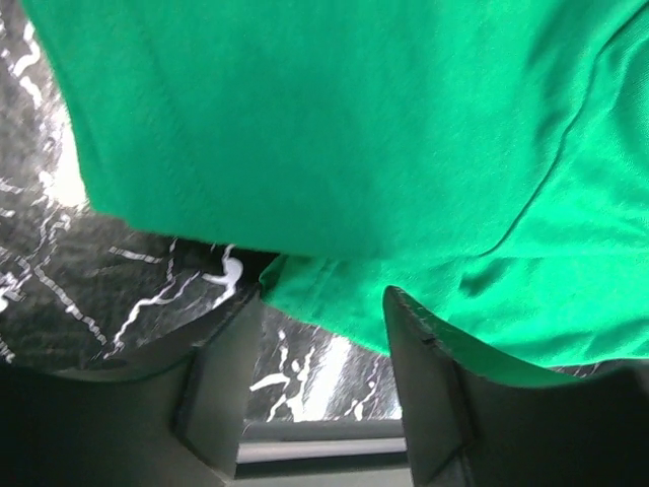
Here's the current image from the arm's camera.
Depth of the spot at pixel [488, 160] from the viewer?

Maybe 12.7 cm.

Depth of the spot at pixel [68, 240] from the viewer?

Maybe 12.3 cm.

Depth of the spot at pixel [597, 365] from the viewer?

Maybe 24.7 cm.

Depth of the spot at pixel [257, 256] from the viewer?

Maybe 14.5 cm.

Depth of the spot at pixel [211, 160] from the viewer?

Maybe 11.1 cm.

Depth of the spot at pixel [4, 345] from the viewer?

Maybe 13.3 cm.

